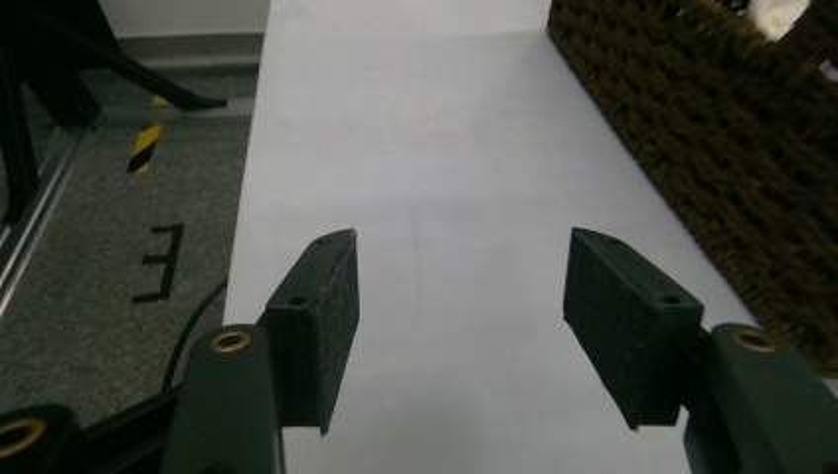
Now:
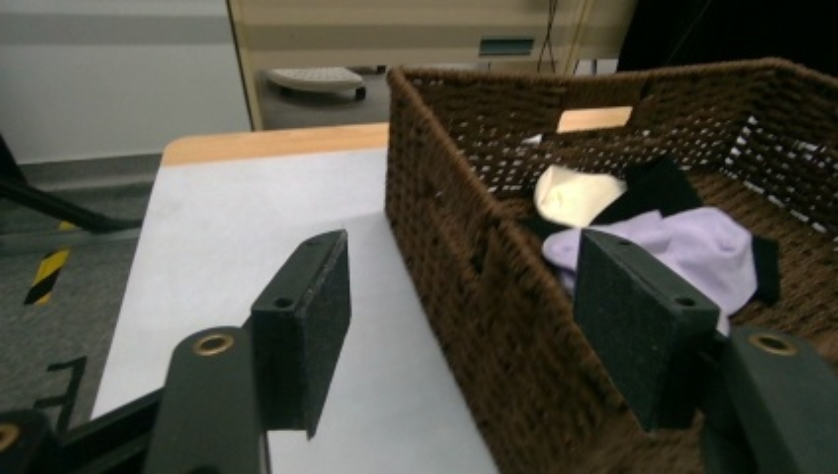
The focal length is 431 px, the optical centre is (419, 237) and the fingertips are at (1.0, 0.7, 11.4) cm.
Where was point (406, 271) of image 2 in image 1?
[581, 88]
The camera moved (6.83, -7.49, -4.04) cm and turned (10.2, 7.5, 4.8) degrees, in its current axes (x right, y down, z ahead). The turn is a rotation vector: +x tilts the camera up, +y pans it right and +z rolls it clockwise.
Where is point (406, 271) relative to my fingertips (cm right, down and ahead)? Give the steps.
Match in image 1: (581, 88)
Lens distortion: small
Corrected for the turn = (581, 88) rotated by (-10.2, -7.5, -4.8) degrees = (505, 164)
Shift in y = 164 - 271 = -107 px
Pixels from centre = 164 - 237 = -73 px
Depth = (focal length · move down - pixels from centre · move ahead) / shift = (431 · (-7.49) - (-73) · (-4.04)) / (-107) = (-3228.19 - 294.92) / (-107) = -3523.11 / (-107) = 32.9 cm
Right of the camera = (x - centre x) · depth / focal length = (406 - 419) · 32.9 / 431 = -1.0 cm
Down from the camera = (y - centre y) · depth / focal length = (271 - 237) · 32.9 / 431 = 2.6 cm
From the fingertips = (right, down, depth) - fingertips = (-1.0, 2.6, 32.9) - (1.0, 0.7, 11.4) = (-2.0, 1.9, 21.5) cm
Would the fingertips close on that exact spot? no
